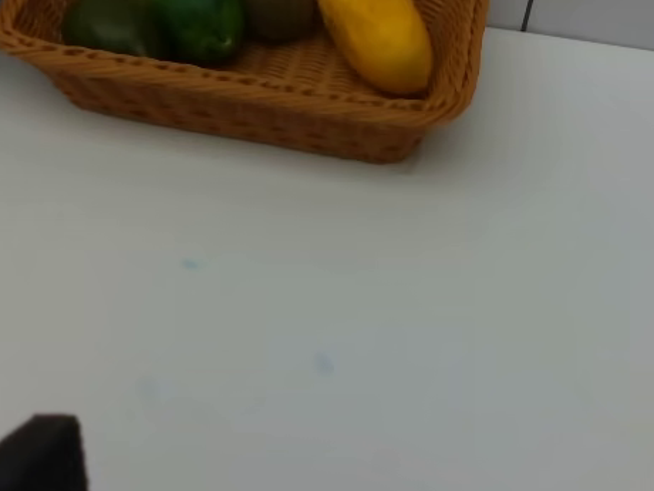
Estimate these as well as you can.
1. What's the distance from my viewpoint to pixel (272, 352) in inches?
18.2 inches
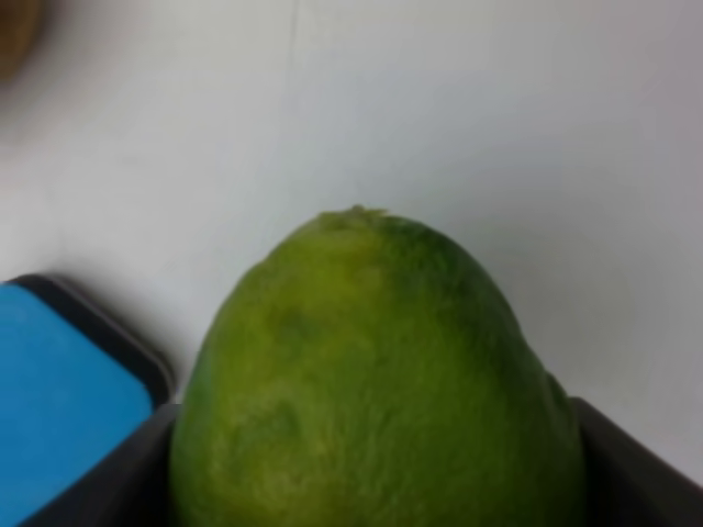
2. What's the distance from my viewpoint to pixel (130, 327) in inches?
7.3 inches
